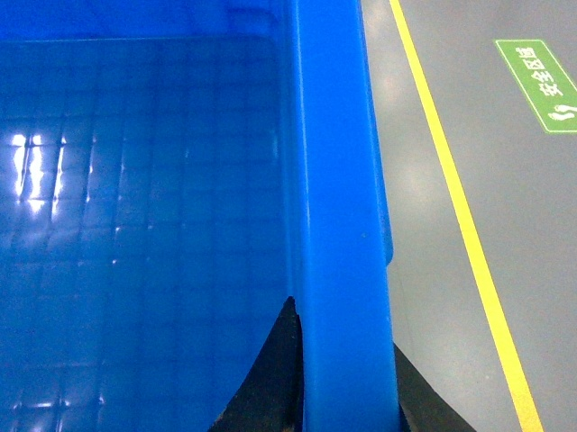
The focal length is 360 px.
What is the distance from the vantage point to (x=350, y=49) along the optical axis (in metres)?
0.082

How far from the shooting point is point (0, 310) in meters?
0.219

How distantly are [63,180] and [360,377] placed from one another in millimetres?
256

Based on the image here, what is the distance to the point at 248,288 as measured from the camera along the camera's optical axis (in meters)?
0.234

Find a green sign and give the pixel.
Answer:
(540, 85)

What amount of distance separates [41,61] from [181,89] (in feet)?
0.375

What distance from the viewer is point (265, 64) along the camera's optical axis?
0.911 ft

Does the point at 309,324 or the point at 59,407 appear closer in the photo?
the point at 309,324

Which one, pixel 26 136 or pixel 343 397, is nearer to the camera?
pixel 343 397

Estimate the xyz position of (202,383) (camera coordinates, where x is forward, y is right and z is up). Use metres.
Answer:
(0.217, -0.056, -0.097)

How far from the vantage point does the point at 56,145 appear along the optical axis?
9.98 inches

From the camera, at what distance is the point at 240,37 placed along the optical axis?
0.283m

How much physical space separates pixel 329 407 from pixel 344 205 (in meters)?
0.038

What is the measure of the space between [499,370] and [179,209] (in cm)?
119.8

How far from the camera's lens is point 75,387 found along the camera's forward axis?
21.0 cm

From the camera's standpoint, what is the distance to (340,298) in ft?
0.225

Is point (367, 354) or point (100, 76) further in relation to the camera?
point (100, 76)

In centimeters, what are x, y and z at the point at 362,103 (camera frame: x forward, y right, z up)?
(7.8, 1.5, 2.6)
